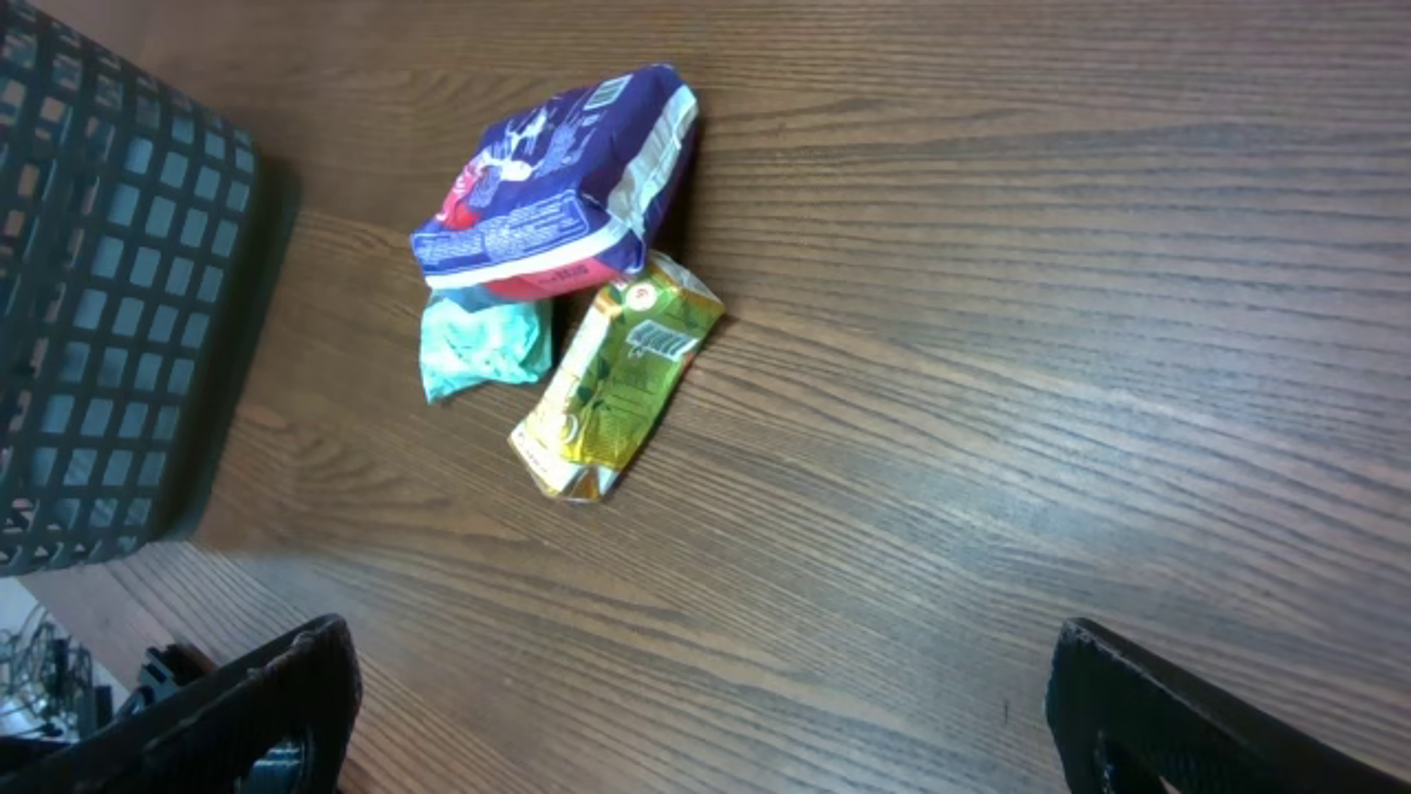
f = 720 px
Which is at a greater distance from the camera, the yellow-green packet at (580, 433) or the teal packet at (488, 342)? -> The teal packet
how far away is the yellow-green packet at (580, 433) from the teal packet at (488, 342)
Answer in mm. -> Around 105 mm
